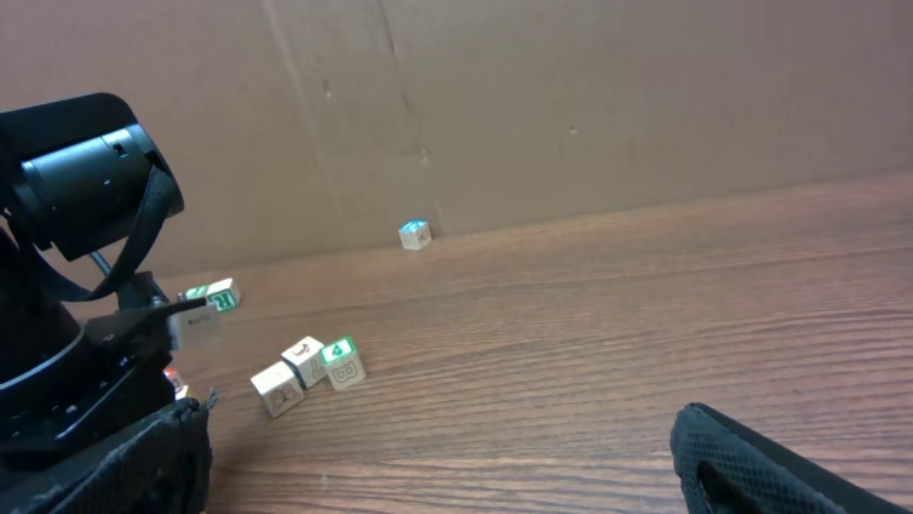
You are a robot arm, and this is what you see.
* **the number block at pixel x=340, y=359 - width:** 1.1in.
